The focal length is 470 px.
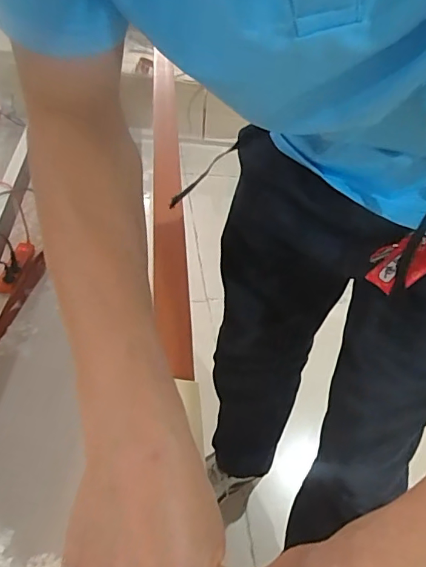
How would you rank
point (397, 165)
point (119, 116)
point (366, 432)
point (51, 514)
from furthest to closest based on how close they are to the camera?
point (51, 514), point (366, 432), point (397, 165), point (119, 116)

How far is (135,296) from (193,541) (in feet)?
0.447

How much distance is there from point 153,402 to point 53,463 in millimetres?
978

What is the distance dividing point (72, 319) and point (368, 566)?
21.6cm

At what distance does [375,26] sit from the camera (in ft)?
0.739

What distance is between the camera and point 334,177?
50.4cm

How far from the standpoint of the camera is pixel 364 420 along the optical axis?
1.871ft

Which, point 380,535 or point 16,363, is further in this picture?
point 16,363

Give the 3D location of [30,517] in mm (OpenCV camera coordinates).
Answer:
(-397, 508, 1009)

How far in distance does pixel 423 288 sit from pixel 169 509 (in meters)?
0.347

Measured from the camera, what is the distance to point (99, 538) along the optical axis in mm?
238

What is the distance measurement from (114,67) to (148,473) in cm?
26.8

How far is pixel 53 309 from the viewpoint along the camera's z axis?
1.403 meters

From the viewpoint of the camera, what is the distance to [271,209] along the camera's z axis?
57.8 cm

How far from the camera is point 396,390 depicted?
1.793 ft

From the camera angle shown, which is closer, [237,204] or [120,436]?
[120,436]

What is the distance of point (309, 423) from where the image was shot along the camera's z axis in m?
0.968

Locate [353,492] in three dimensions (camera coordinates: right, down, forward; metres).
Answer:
(0.184, 0.275, 0.618)

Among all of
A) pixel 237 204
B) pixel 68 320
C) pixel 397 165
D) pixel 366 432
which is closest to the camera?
pixel 68 320

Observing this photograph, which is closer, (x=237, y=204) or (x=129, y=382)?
(x=129, y=382)

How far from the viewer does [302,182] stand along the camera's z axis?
53.5 centimetres

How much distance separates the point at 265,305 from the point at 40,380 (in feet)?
2.550

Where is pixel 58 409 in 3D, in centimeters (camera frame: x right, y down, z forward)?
(-39.2, 31.9, 118.0)
